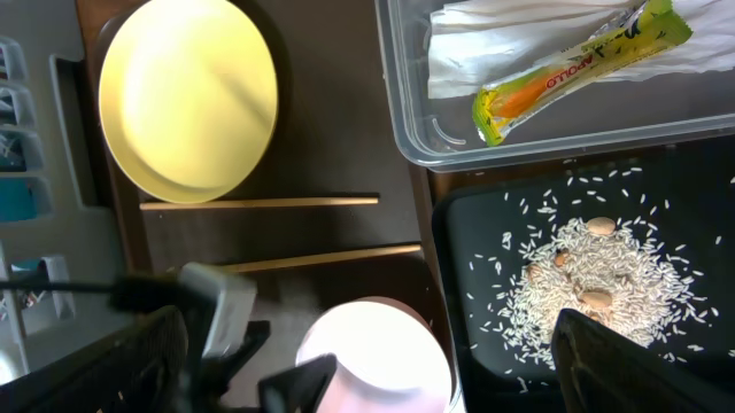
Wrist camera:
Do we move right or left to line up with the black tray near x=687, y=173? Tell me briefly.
Should be right.
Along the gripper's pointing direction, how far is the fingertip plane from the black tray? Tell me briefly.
Approx. 17.6 cm.
